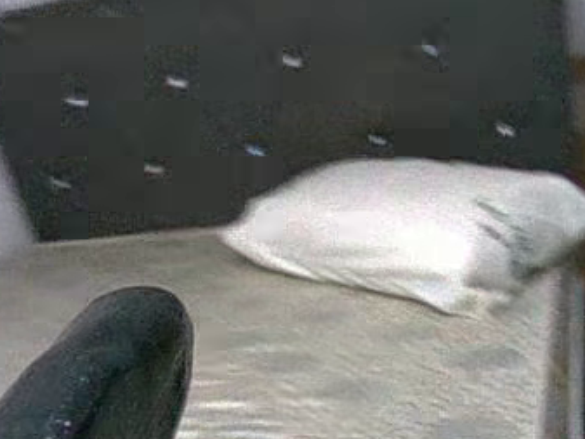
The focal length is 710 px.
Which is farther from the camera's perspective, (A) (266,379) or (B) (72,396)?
(A) (266,379)

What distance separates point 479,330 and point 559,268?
0.736 ft

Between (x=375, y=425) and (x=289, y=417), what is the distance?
0.12 m

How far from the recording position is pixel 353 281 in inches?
46.93

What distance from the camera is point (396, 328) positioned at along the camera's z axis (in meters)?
1.00

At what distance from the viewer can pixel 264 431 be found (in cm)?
83.4

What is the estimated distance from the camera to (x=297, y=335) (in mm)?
1057

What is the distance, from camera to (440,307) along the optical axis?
1.03m

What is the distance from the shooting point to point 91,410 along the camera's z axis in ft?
0.23

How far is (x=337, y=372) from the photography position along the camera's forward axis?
36.39 inches

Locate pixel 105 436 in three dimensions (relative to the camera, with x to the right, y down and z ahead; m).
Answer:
(-0.019, 0.022, 0.073)

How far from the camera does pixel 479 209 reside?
3.387ft

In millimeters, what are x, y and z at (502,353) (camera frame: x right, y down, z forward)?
(267, 170, 869)

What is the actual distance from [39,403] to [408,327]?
956 millimetres
